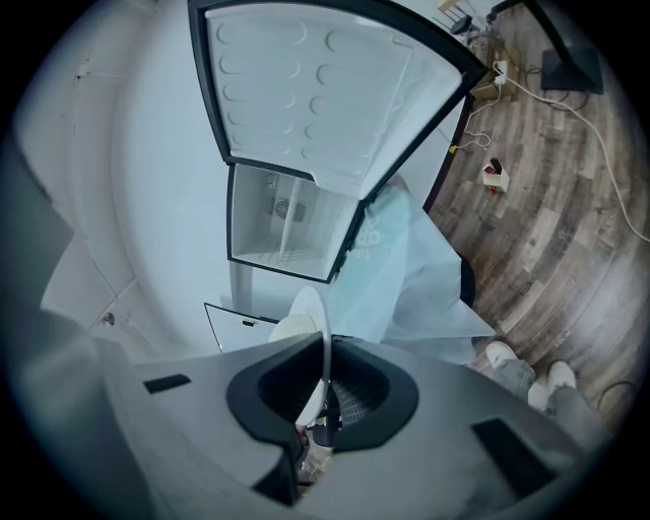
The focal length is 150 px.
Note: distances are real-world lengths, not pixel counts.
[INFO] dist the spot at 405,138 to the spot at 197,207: 126.3 cm
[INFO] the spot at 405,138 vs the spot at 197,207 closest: the spot at 405,138
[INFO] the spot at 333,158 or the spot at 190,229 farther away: the spot at 190,229
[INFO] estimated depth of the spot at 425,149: 80.7 cm
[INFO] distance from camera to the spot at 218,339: 151.8 cm
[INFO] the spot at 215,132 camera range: 24.6 cm
